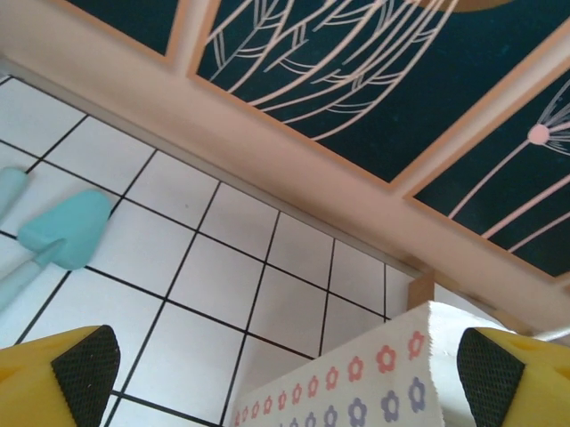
Which one is deeper in the image, the point at (x=95, y=350) or the point at (x=142, y=391)? Reply in plain English.

Of the point at (x=142, y=391) and the point at (x=95, y=350), the more remote from the camera is the point at (x=142, y=391).

Which one is deeper in the image, the point at (x=352, y=312) or the teal utensil located at (x=62, y=233)? Reply in plain English.

Of the teal utensil located at (x=62, y=233) and the point at (x=352, y=312), the more remote from the camera is the point at (x=352, y=312).

Which one is deeper in the image, the point at (x=96, y=302) or the point at (x=305, y=324)? Reply in plain English.

Of the point at (x=305, y=324) and the point at (x=96, y=302), the more remote from the camera is the point at (x=305, y=324).

Which one is deeper in the image, the point at (x=126, y=37) or the point at (x=510, y=253)? Reply in plain English.

Of the point at (x=510, y=253) and the point at (x=126, y=37), the more remote from the camera is the point at (x=510, y=253).

The point at (x=142, y=391) is how far from the teal utensil located at (x=62, y=233)? Reply in plain English.

The straight-line distance between the teal utensil located at (x=62, y=233) and the point at (x=142, y=391) is 0.181 m.

